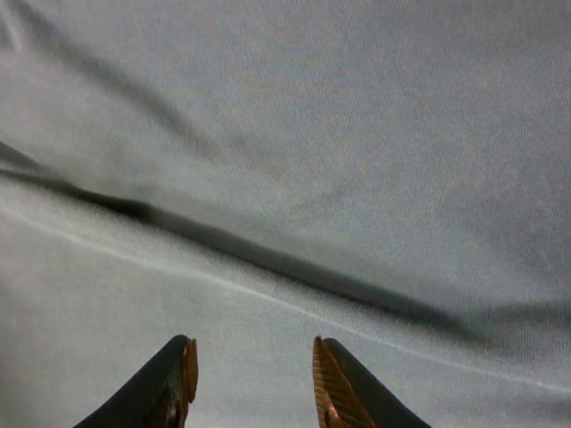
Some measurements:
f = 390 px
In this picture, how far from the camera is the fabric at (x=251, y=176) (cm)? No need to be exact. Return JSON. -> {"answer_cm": 21}
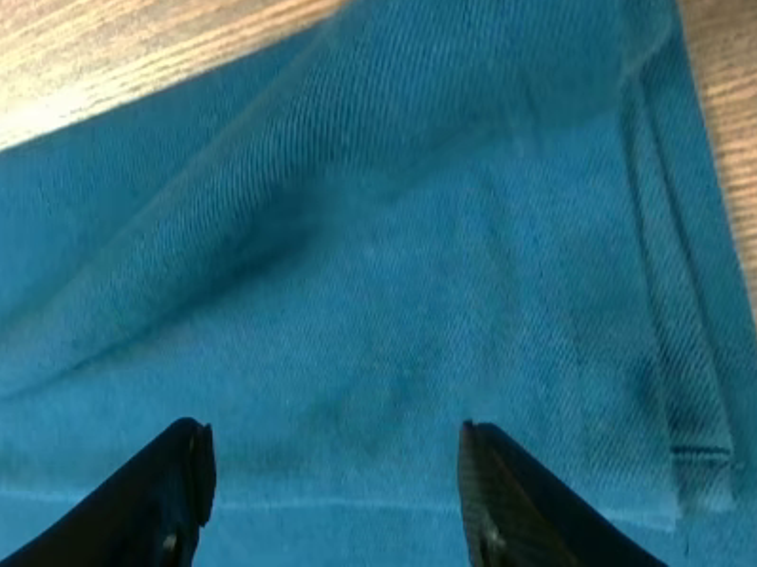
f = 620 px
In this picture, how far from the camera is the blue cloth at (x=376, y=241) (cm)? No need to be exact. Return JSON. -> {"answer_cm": 16}
